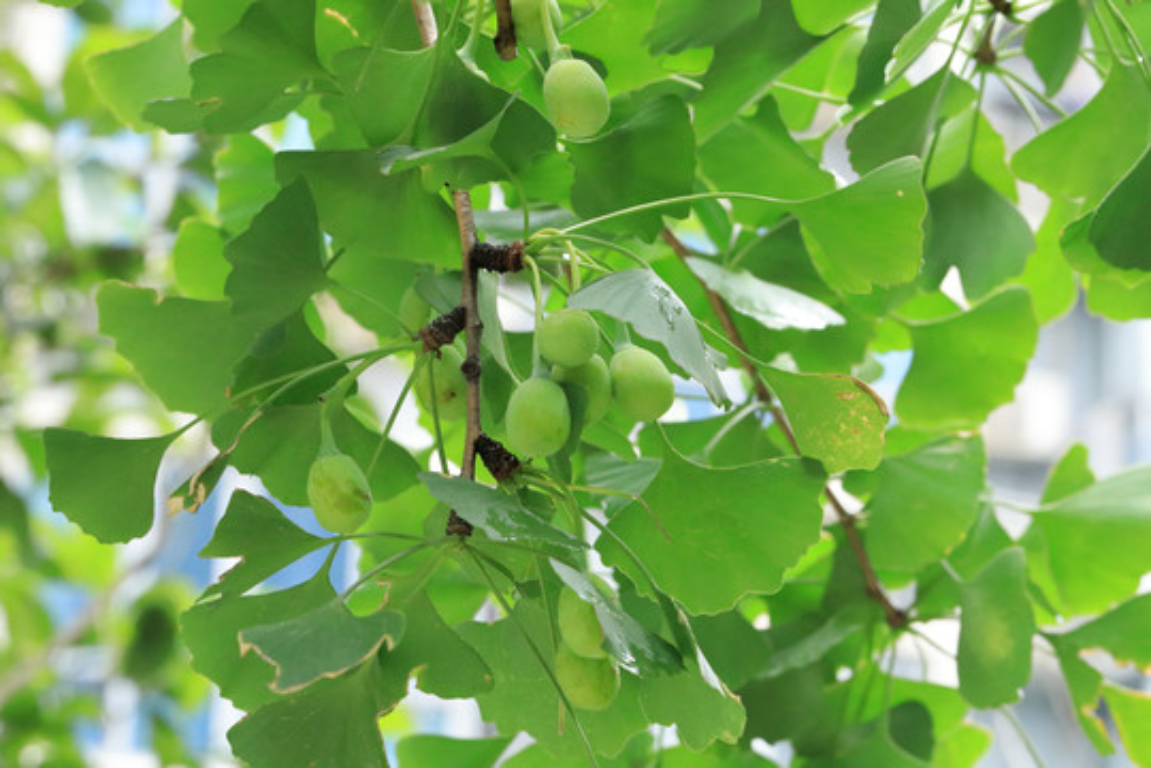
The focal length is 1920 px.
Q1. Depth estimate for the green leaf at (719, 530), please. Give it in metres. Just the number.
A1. 0.612

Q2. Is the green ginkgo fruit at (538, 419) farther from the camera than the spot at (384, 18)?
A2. No.

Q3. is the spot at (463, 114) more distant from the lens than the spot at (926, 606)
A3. No.

